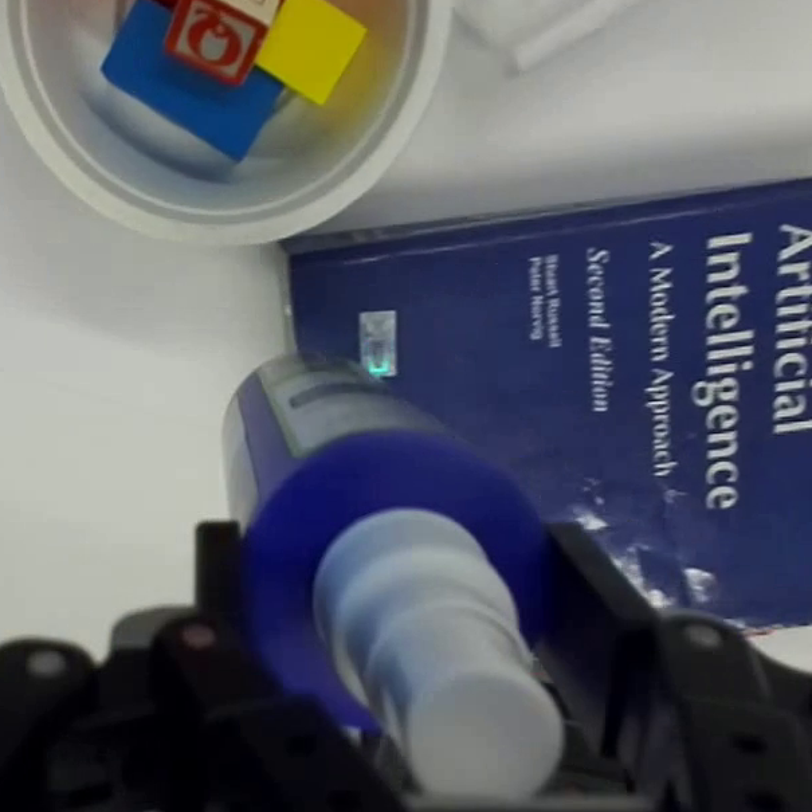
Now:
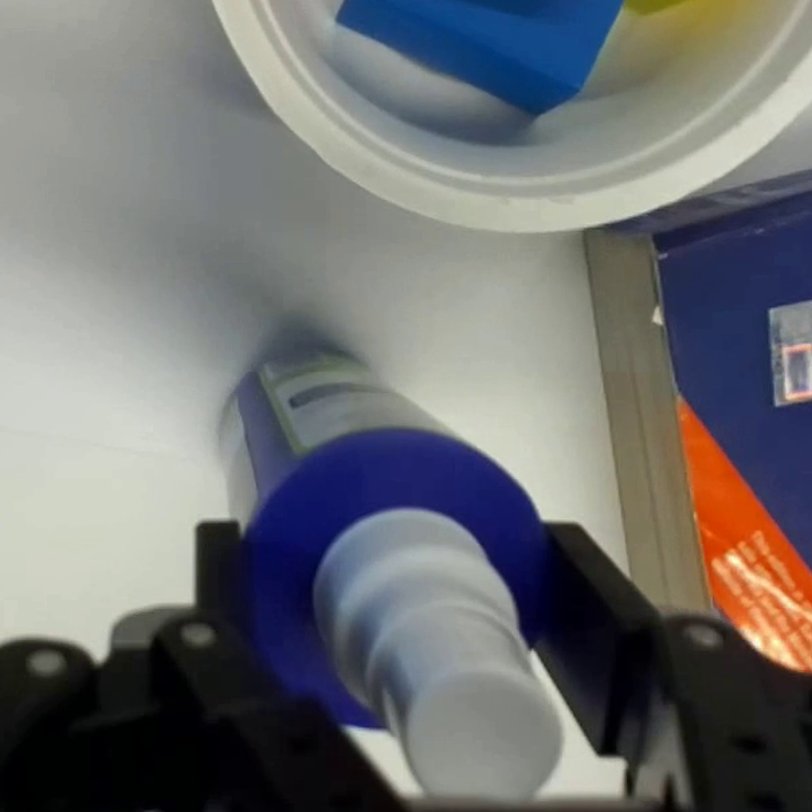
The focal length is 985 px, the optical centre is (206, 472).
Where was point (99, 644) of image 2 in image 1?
out of view
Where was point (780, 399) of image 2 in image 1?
[366, 372]
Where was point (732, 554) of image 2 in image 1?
hidden
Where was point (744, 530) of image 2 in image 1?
hidden
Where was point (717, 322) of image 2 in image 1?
[330, 318]
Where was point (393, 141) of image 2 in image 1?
[118, 175]
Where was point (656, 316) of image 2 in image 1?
[287, 308]
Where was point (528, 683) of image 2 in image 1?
moved
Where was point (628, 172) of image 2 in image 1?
[265, 215]
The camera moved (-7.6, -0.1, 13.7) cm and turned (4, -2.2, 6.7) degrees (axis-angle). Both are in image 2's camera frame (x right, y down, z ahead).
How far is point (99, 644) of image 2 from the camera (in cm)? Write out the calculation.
Match in image 1: out of view, so can't triangulate
Depth by eye ≈ 32.3 cm
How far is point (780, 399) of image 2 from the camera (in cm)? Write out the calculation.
Match in image 1: (366, 372)
Lens distortion: small
With the camera's turn undone = (366, 372) rotated by (-4, 2.2, -6.7) degrees = (395, 420)
Parallax in x = 395 - 780 = -385 px
Pixels from centre = 395 - 206 = 189 px
Depth = (focal length · move right - pixels from centre · move ahead) / parallax = (985 · (-7.6) - 189 · 13.7) / (-385) = (-7486 - 2589.3) / (-385) = -10075.3 / (-385) = 26.2 cm
